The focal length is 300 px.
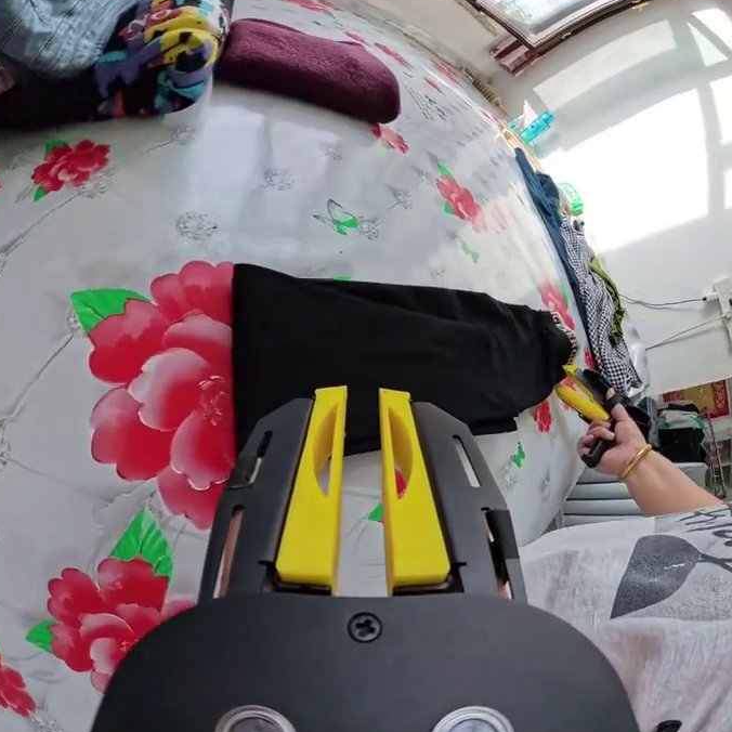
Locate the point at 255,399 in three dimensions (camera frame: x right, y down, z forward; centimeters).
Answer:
(-8.7, 2.5, 23.0)

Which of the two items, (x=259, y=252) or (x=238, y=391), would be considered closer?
(x=238, y=391)

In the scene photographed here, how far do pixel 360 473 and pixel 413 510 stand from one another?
8.03 inches

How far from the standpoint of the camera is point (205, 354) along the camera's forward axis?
22.2 centimetres

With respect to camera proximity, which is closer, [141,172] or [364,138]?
[141,172]

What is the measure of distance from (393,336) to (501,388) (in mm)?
199

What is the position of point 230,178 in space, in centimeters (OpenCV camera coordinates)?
(-14.7, -20.7, 28.1)

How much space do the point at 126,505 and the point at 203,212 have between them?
0.858 ft

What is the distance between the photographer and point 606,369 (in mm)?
776

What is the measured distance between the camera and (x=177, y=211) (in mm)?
239

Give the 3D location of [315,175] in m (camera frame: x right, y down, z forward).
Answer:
(-0.065, -0.246, 0.352)

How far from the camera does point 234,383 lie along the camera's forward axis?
224mm

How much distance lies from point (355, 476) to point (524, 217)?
0.951m

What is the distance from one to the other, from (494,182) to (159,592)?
1.072 m

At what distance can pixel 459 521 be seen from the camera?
0.068 meters

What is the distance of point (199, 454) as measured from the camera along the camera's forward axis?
0.651 feet

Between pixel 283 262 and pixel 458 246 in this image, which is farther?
pixel 458 246

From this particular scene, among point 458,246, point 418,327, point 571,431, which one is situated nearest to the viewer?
point 418,327

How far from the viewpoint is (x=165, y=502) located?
0.570 ft

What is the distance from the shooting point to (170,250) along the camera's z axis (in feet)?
0.745

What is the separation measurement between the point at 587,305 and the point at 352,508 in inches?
40.76

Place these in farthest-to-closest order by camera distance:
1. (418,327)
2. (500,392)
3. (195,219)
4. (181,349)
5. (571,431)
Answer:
(571,431), (500,392), (418,327), (195,219), (181,349)

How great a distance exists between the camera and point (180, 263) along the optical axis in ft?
0.754
